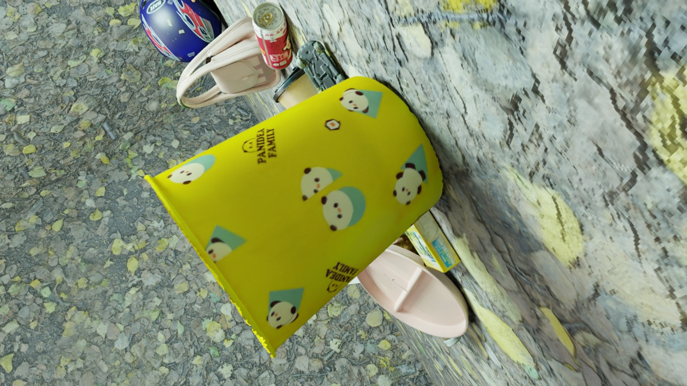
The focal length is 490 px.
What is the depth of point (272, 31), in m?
0.804
